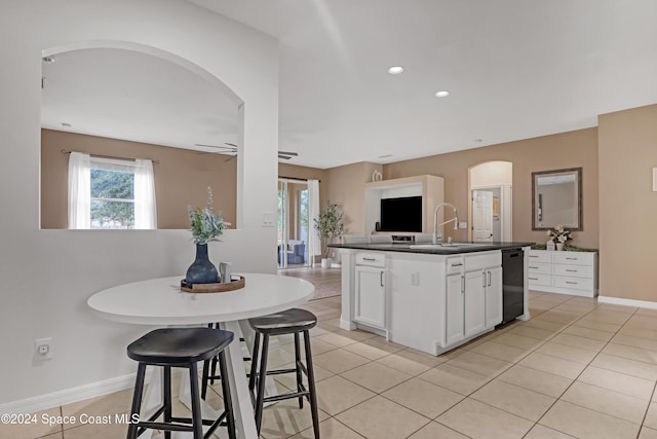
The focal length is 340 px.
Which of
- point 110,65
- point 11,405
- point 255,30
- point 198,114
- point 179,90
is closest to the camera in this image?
point 11,405

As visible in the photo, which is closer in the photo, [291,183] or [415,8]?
[415,8]

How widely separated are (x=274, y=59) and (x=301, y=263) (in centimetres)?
661

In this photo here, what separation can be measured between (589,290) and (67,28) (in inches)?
265

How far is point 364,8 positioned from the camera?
2.51 m

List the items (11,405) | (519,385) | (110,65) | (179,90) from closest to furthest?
1. (11,405)
2. (519,385)
3. (110,65)
4. (179,90)

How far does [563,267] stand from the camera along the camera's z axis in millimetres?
5371

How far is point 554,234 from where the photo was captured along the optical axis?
5.70 metres

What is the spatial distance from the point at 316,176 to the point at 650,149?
6.71m

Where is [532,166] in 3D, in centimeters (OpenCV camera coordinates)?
(372, -97, 612)

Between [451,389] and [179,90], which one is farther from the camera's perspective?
[179,90]

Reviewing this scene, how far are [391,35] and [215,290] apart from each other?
2520 mm

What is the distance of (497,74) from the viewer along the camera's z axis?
3586mm

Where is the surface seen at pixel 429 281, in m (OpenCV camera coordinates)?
(0.85, 0.52, 2.83)

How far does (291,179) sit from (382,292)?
5962 millimetres

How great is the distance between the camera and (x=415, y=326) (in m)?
2.95

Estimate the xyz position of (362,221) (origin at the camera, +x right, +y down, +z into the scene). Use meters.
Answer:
(0.88, 0.05, 8.56)

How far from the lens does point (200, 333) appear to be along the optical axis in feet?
4.78

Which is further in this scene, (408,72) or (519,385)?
(408,72)

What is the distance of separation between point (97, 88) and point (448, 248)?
431cm

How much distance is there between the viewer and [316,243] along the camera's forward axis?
8891 millimetres

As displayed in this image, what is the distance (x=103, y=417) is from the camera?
1.88 metres

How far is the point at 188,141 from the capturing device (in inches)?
254
